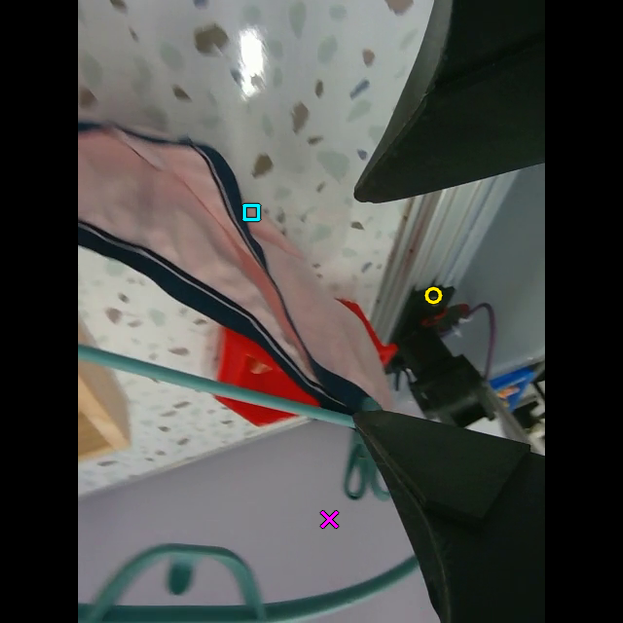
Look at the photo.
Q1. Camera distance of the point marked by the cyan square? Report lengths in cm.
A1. 30.1 cm

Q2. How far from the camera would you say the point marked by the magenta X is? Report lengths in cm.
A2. 66.2 cm

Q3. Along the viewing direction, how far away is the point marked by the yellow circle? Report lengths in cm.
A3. 50.5 cm

